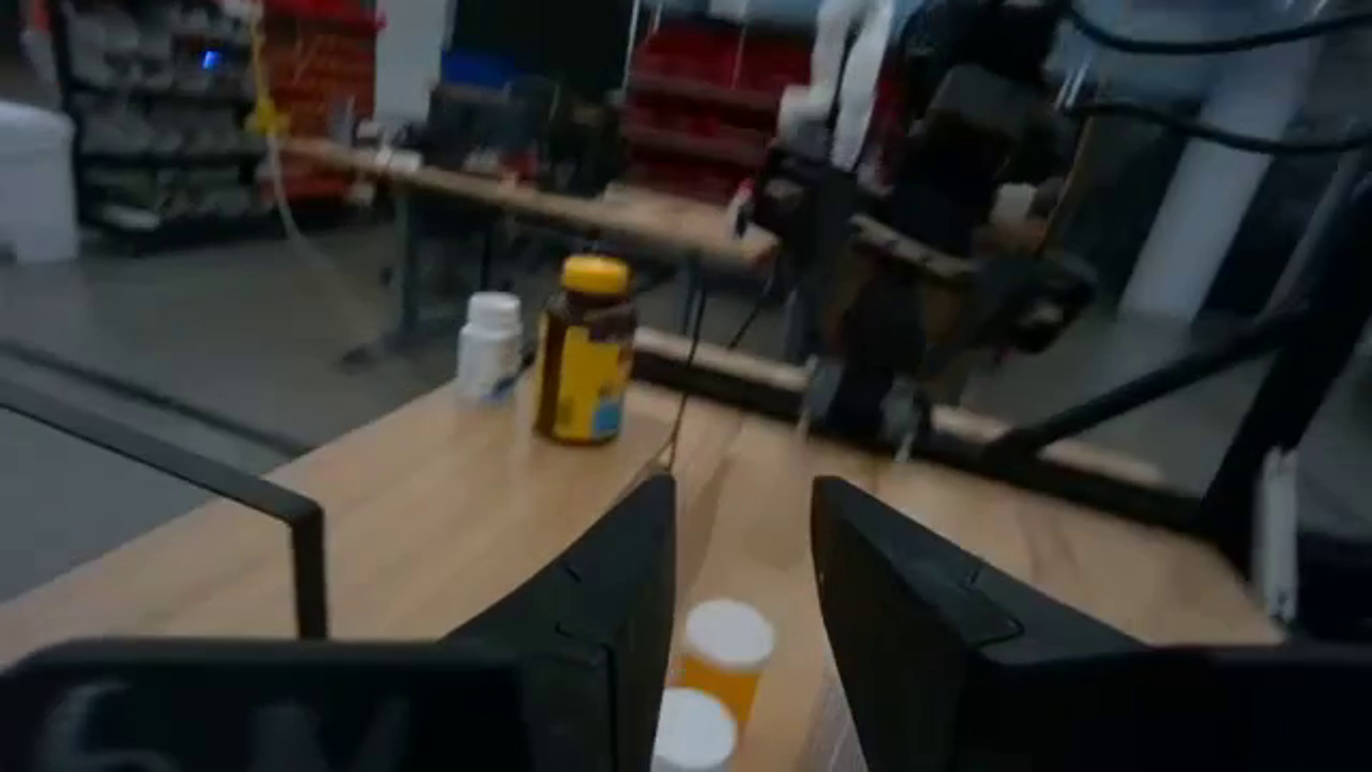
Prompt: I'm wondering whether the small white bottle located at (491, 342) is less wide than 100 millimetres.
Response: Yes.

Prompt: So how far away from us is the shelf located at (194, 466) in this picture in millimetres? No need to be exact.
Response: Roughly 195 millimetres.

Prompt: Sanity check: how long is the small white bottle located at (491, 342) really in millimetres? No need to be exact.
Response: Roughly 89 millimetres.

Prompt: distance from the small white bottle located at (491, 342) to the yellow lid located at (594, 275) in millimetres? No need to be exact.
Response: Roughly 116 millimetres.

